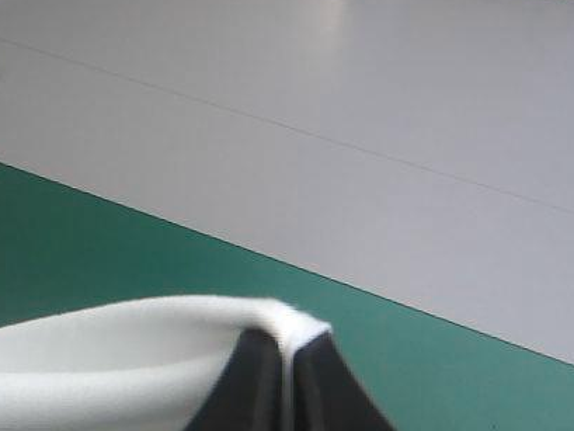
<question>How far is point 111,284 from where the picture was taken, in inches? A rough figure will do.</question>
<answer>30 in</answer>
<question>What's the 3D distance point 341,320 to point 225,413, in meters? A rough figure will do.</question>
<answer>0.69 m</answer>
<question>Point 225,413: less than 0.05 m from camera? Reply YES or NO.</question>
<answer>NO</answer>
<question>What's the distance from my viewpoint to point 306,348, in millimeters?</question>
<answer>109 mm</answer>
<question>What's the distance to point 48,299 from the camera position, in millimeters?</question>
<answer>726 mm</answer>
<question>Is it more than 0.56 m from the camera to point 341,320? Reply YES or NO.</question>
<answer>YES</answer>
